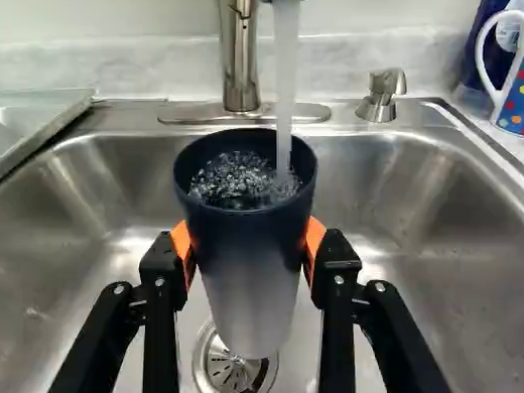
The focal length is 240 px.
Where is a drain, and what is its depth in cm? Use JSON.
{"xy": [232, 381], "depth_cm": 30.1}
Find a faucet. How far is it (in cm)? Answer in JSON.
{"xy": [377, 109], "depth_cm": 33.4}
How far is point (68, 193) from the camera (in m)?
0.351
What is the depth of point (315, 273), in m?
0.131
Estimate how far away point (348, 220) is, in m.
0.397
